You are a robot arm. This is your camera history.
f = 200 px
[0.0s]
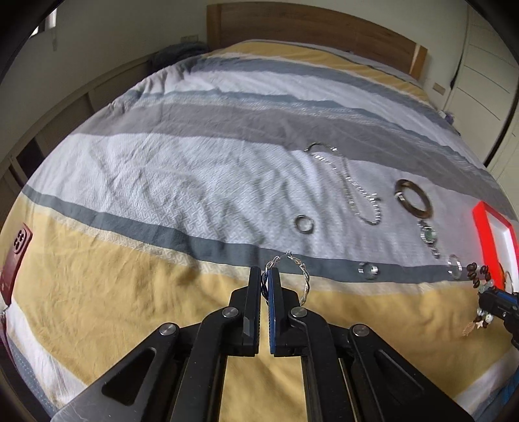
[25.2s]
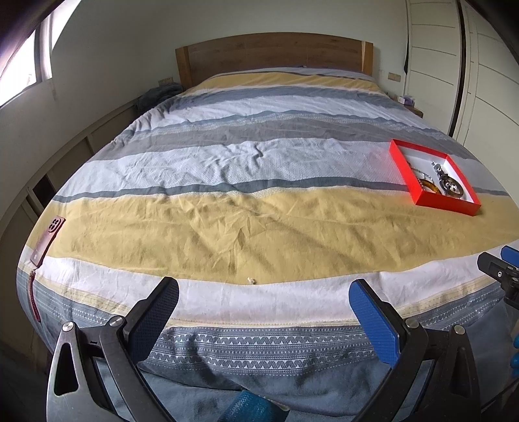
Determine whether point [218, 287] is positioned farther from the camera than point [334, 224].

Nope.

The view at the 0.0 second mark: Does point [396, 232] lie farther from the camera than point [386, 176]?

Nope.

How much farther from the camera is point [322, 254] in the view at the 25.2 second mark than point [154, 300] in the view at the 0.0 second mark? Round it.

9 cm.

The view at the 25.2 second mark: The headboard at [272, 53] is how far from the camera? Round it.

131 cm.

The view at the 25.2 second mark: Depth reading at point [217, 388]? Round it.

15 cm.

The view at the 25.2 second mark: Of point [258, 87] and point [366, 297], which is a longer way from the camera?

Point [258, 87].

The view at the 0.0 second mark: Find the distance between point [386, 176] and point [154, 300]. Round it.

35 cm.

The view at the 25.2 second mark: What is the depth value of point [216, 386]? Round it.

15 cm.

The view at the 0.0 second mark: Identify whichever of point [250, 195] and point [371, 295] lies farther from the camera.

Point [250, 195].

